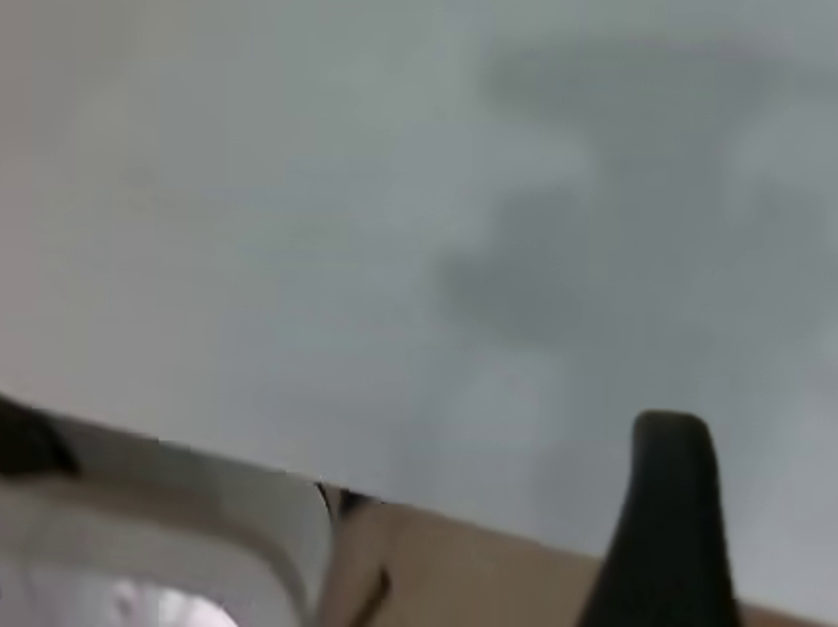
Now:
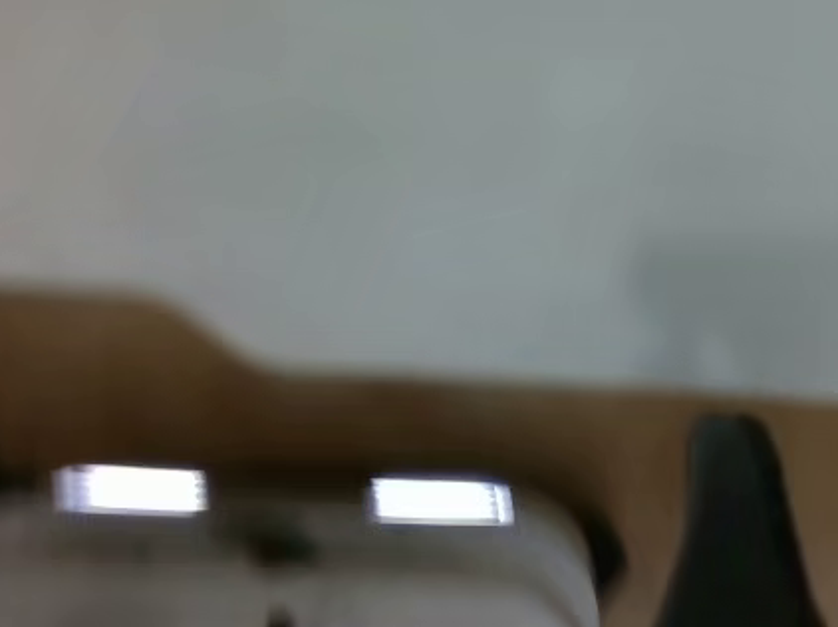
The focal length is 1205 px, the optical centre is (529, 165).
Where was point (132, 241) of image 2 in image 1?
out of view
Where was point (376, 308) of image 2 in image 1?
[125, 348]
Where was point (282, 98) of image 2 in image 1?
[74, 108]
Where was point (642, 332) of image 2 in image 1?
[392, 431]
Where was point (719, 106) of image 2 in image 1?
[526, 229]
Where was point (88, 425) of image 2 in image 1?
out of view
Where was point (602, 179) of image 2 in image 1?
[391, 273]
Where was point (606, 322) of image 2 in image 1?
[359, 414]
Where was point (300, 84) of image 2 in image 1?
[97, 98]
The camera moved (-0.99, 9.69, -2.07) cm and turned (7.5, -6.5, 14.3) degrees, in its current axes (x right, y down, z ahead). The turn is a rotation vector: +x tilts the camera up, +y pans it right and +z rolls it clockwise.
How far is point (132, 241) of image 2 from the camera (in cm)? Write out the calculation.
In image 1: out of view, so can't triangulate
Depth: about 46.3 cm
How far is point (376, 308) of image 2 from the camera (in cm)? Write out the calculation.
In image 1: (125, 348)
Lens distortion: small
Corrected for the turn = (125, 348) rotated by (-7.5, 6.5, -14.3) degrees = (337, 583)
Shift in y = 583 - 308 = 275 px
Pixels from centre = 583 - 165 = 418 px
Depth = (focal length * move down - pixels from centre * move ahead) / shift = (1205 * 9.69 - 418 * (-2.07)) / 275 = (11676.45 - (-865.26)) / 275 = 12541.71 / 275 = 45.6 cm
